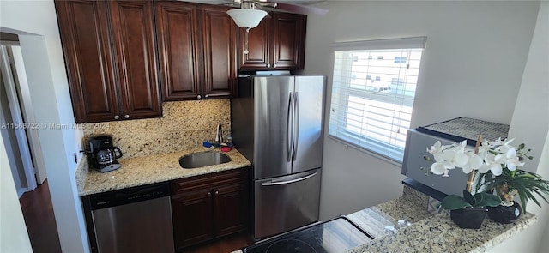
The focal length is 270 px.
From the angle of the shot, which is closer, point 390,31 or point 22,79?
point 390,31

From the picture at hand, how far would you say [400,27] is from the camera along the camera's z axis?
1973mm

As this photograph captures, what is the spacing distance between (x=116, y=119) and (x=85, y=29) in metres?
0.73

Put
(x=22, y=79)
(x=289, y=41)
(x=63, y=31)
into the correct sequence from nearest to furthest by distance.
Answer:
1. (x=63, y=31)
2. (x=289, y=41)
3. (x=22, y=79)

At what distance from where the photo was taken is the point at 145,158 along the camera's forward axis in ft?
8.94

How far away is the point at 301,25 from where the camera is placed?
2904 mm

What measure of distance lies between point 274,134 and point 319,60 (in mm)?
934

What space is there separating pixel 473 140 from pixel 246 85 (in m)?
1.82

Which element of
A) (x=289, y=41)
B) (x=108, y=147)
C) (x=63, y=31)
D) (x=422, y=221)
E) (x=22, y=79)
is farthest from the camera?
(x=22, y=79)

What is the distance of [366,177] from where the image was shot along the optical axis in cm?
242

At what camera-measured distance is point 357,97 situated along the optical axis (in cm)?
245

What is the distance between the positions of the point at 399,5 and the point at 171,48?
1870 millimetres

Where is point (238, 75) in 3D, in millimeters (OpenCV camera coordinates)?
(-364, -518, 2730)

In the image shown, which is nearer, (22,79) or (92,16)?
(92,16)

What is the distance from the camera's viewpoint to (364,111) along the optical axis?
2391 mm

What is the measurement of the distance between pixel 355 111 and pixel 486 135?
1215 millimetres

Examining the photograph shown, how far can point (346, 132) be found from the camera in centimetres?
266

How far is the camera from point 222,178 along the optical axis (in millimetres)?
2594

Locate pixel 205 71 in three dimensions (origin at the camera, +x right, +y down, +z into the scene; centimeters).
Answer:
(-66, -52, 254)

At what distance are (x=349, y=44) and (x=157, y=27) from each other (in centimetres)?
167

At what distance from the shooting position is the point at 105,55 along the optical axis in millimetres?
2123

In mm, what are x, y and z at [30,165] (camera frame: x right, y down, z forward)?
(-3382, 535, 3699)

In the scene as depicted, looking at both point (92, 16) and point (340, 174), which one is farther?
point (340, 174)
